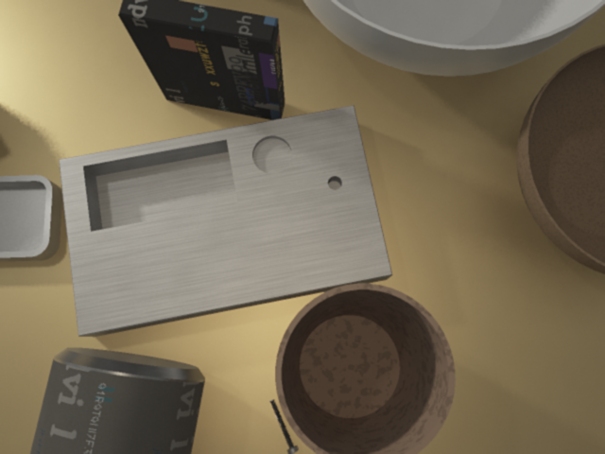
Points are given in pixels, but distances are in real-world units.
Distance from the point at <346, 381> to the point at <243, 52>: 162 mm
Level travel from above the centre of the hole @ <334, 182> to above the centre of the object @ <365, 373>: 90 mm
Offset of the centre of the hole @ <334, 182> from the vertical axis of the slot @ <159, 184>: 88 mm
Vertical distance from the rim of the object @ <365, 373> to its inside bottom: 74 mm
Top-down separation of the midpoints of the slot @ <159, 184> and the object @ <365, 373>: 129 mm
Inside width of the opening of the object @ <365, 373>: 62 mm
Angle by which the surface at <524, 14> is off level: 43°
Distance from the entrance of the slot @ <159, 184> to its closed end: 18 mm
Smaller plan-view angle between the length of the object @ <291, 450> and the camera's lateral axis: 66°
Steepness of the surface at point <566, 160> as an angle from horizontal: 0°
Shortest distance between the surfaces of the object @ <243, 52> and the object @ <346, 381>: 102 mm
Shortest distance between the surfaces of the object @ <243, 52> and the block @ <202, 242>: 6 mm
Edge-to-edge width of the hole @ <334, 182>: 7 mm
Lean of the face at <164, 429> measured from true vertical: 41°
